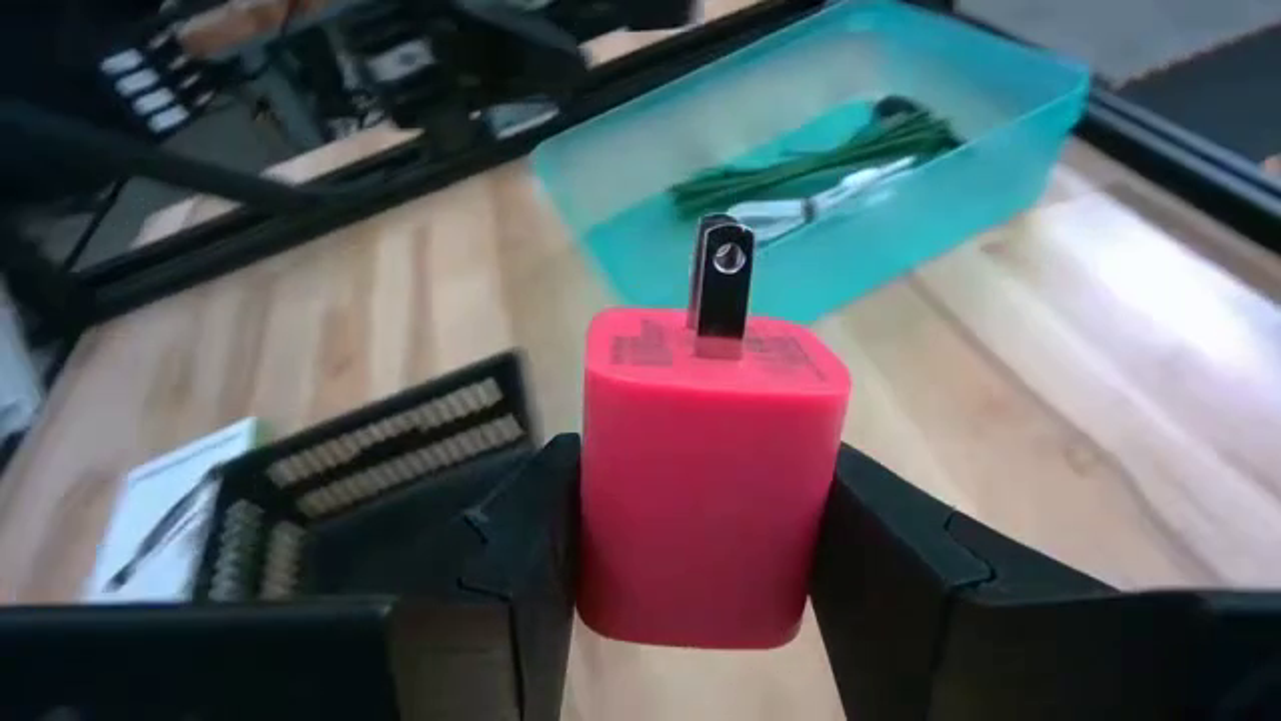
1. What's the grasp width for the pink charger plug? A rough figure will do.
I'd put it at 3 cm.
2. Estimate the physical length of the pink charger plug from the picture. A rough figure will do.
It's about 6 cm long.
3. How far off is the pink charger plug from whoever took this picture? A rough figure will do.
8 cm.
